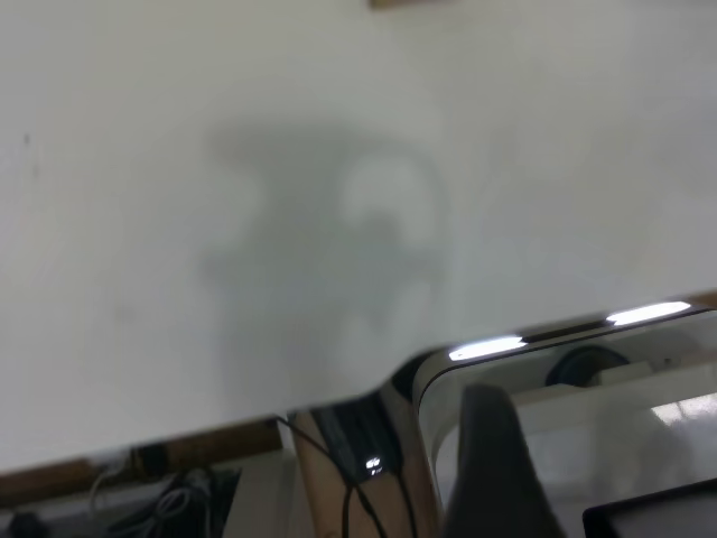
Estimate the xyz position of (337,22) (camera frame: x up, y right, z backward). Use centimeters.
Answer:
(16.8, -1.9, -45.5)

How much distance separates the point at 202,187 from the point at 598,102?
0.28 metres

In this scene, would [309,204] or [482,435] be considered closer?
[482,435]

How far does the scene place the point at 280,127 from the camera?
0.47 meters

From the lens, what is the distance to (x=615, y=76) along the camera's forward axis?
468 mm

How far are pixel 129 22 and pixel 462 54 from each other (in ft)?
0.72

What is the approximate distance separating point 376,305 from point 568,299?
0.452 ft

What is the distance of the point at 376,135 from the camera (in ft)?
1.54

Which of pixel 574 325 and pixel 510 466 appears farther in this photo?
pixel 574 325

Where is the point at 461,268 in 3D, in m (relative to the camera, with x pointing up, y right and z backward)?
(0.006, 0.068, -0.489)

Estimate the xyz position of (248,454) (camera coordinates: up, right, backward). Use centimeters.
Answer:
(-38.4, -25.5, -148.9)

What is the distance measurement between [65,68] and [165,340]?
0.19 metres

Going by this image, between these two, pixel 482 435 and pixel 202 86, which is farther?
pixel 202 86

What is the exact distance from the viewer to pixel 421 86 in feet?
1.52

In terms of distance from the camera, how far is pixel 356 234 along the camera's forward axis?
0.48m

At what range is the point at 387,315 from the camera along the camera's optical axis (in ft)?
1.62

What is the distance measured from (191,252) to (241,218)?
1.70 inches

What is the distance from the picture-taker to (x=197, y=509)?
1.41 metres

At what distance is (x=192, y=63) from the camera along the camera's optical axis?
457 mm

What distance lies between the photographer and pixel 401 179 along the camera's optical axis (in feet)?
1.56

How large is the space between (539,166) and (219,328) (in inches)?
9.95
